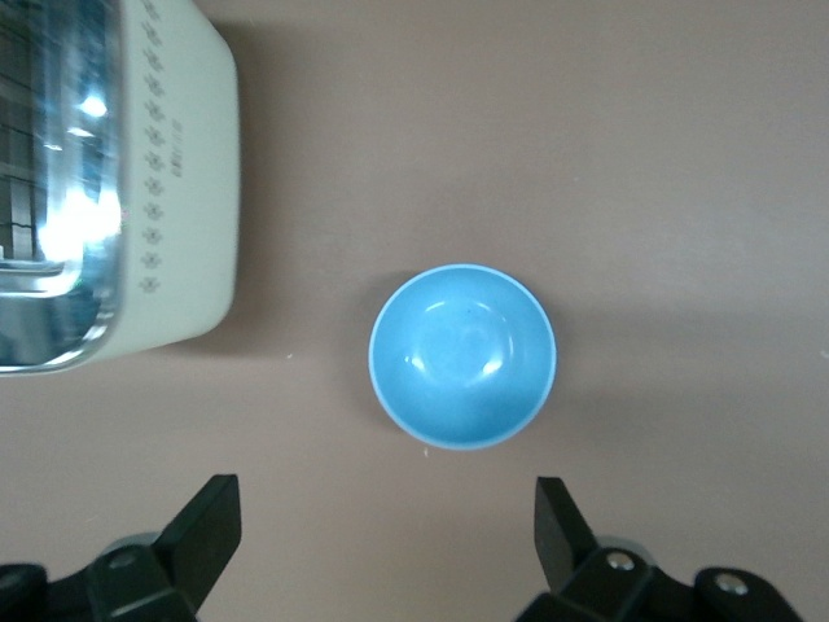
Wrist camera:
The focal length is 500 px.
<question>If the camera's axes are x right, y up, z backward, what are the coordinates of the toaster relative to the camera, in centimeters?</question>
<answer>[-14.2, 10.4, -23.6]</answer>
